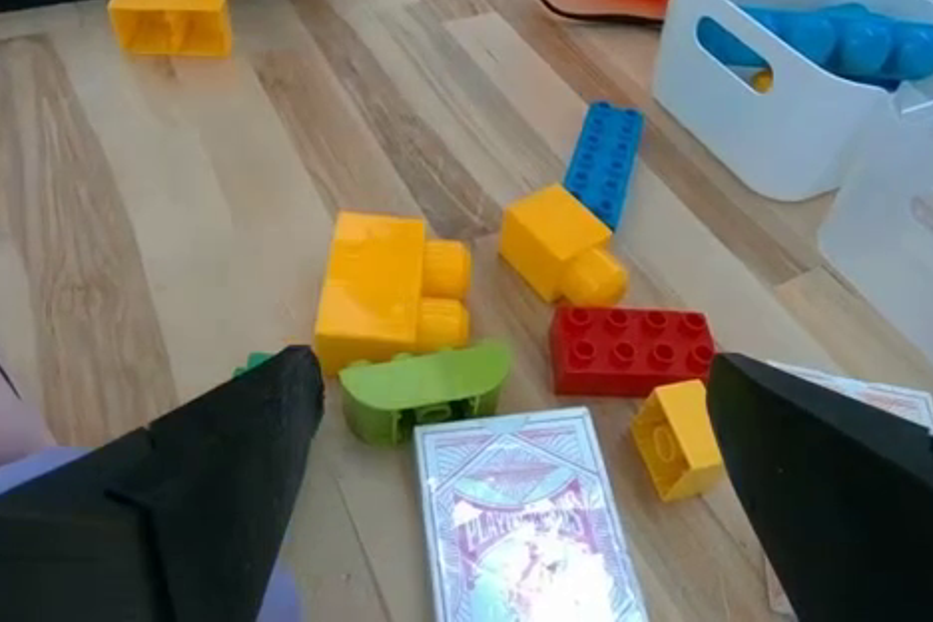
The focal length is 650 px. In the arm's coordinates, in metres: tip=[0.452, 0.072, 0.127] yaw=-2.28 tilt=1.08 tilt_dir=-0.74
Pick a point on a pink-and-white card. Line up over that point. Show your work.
Pink-and-white card: at (527, 549)
Going straight down, the gripper lands at: (467, 585)
Error right in the image ≈ 0.019 m
Error up in the image ≈ 0.011 m
Image right, in the arm's axes = (cos(yaw), sin(yaw)) = (cos(-2.28), sin(-2.28)) = (-0.651, -0.759)
Image up, in the arm's axes = (-sin(yaw), cos(yaw)) = (0.759, -0.651)
Move = error right × image right + error up × image up = 0.019 × (-0.651, -0.759) + 0.011 × (0.759, -0.651) = (-0.004, -0.022) m
Goal = tip + move = (0.452, 0.072) + (-0.004, -0.022) = (0.448, 0.050) m
Distance to move = √((-0.004)² + (-0.022)²) = 0.022 m
Already lined up (within 0.02 m)? 0.022 ≥ 0.02, so no
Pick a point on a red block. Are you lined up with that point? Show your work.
Red block: at (624, 351)
Going straight down, the gripper lands at: (467, 585)
Error right in the image ≈ 0.064 m
Error up in the image ≈ 0.088 m
Image right, in the arm's axes = (cos(yaw), sin(yaw)) = (cos(-2.28), sin(-2.28)) = (-0.651, -0.759)
Image up, in the arm's axes = (-sin(yaw), cos(yaw)) = (0.759, -0.651)
Move = error right × image right + error up × image up = 0.064 × (-0.651, -0.759) + 0.088 × (0.759, -0.651) = (0.025, -0.106) m
Goal = tip + move = (0.452, 0.072) + (0.025, -0.106) = (0.477, -0.034) m
Distance to move = √(0.025² + (-0.106)²) = 0.109 m
Lined up (within 0.02 m)? 0.109 ≥ 0.02, so no
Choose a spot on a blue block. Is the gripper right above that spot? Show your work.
Blue block: at (599, 174)
Going straight down, the gripper lands at: (467, 585)
Error right in the image ≈ 0.071 m
Error up in the image ≈ 0.203 m
Image right, in the arm's axes = (cos(yaw), sin(yaw)) = (cos(-2.28), sin(-2.28)) = (-0.651, -0.759)
Image up, in the arm's axes = (-sin(yaw), cos(yaw)) = (0.759, -0.651)
Move = error right × image right + error up × image up = 0.071 × (-0.651, -0.759) + 0.203 × (0.759, -0.651) = (0.108, -0.186) m
Goal = tip + move = (0.452, 0.072) + (0.108, -0.186) = (0.560, -0.114) m
Distance to move = √(0.108² + (-0.186)²) = 0.215 m
Lined up (within 0.02 m)? 0.215 ≥ 0.02, so no
